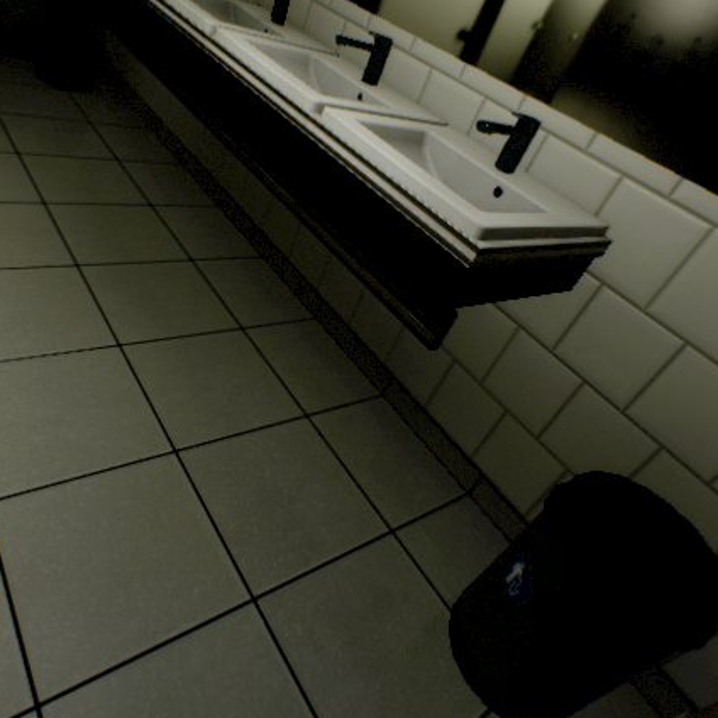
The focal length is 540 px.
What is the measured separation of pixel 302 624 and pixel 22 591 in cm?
66

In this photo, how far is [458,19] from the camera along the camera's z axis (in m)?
1.70

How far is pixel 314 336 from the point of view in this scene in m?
2.33

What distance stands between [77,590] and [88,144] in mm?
2598

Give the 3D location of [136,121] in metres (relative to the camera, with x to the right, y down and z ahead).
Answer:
(-1.47, -1.57, 3.42)

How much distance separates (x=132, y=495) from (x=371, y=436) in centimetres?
86

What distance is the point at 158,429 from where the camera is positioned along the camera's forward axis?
1.65m

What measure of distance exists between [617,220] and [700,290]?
0.26m

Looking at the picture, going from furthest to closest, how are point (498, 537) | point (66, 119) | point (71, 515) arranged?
point (66, 119), point (498, 537), point (71, 515)

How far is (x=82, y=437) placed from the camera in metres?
1.52

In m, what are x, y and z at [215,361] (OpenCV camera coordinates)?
(-0.54, 0.01, 1.98)

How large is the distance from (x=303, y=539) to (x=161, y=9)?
6.30 ft

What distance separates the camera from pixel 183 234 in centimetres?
257

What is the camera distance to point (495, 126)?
54.2 inches

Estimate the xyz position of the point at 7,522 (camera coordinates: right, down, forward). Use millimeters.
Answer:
(-861, 399, 1265)

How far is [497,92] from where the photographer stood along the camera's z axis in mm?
1650

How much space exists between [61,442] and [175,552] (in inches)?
18.3

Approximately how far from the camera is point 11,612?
3.71 feet

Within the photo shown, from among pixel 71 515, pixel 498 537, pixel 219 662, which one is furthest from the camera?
pixel 498 537

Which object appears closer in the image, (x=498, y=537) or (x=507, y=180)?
(x=507, y=180)

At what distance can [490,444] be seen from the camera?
6.14 ft

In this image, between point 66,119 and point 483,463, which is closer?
point 483,463

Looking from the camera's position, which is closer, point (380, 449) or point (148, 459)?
point (148, 459)
